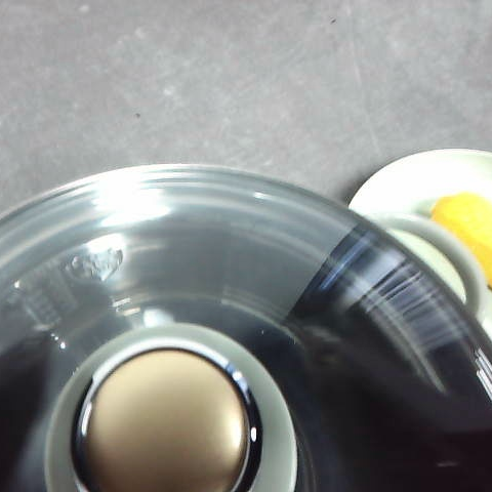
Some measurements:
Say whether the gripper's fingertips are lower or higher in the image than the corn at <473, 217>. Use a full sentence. The gripper's fingertips are lower in the image.
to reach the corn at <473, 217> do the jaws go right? yes
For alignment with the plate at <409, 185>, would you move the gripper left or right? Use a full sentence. To line up with the plate at <409, 185>, the gripper must shift right.
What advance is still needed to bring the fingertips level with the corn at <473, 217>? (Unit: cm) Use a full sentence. Measured along the approach axis, the fingertips are short of the corn at <473, 217> by 19 centimeters.
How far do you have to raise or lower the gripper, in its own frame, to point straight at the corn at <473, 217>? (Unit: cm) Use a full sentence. In the gripper's frame, the vertical correction needed to align with the corn at <473, 217> is 2 centimeters down.
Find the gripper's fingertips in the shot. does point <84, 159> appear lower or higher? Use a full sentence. In the shot, point <84, 159> appears higher than the gripper's fingertips.
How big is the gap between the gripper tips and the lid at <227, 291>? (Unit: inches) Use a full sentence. Distance from the claw tips to the lid at <227, 291> is estimated at 3 inches.
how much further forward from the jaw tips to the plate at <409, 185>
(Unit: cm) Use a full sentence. In the gripper's forward direction, the gap from the tips to the plate at <409, 185> measures 25 centimeters.
